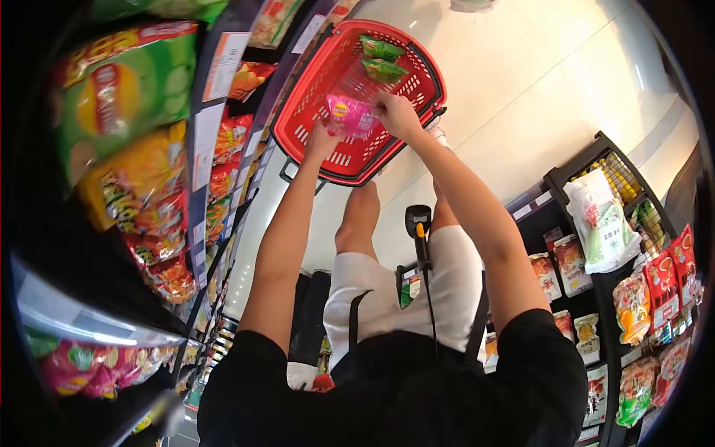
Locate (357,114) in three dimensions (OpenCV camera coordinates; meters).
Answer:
(-0.006, -0.244, 0.455)

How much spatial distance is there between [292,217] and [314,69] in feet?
1.21

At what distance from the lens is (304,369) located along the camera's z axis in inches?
47.49

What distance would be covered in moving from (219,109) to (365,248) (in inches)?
20.40

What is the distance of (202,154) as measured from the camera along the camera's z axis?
0.911 feet

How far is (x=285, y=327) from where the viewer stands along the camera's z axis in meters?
0.28

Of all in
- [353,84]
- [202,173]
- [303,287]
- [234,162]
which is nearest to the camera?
[202,173]

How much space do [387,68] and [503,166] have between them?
0.71 metres

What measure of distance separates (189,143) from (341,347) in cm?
52.0

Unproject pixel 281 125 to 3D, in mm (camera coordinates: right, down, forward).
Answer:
(-222, -290, 578)

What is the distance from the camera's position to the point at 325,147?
0.48m

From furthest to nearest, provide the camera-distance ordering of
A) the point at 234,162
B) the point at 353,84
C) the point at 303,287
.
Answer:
the point at 303,287, the point at 353,84, the point at 234,162

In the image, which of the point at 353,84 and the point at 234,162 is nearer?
the point at 234,162

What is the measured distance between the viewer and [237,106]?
0.46 meters

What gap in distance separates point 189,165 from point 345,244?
0.46m

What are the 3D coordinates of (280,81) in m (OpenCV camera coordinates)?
(-0.185, -0.337, 0.428)

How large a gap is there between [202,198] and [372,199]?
0.56 metres

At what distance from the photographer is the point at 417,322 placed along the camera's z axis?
1.468ft

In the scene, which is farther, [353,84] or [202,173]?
[353,84]

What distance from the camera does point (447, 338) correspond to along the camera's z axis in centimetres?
41.1

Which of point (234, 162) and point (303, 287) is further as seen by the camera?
point (303, 287)

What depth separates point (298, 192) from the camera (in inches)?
16.29

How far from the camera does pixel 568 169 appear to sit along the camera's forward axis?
30.36 inches
